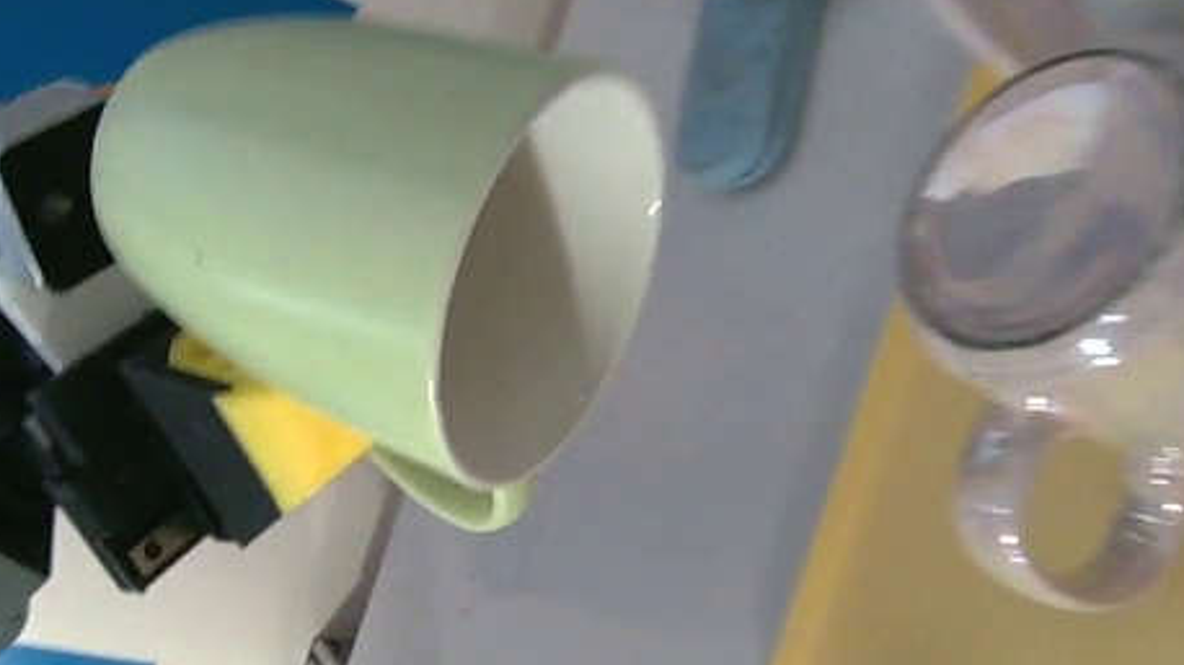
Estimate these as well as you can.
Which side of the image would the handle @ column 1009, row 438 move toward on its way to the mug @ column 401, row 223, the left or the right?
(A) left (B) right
A
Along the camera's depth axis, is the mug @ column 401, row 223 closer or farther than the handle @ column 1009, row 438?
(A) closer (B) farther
A
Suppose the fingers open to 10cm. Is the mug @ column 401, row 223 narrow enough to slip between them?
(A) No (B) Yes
B
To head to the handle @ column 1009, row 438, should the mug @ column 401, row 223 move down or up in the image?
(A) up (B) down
B
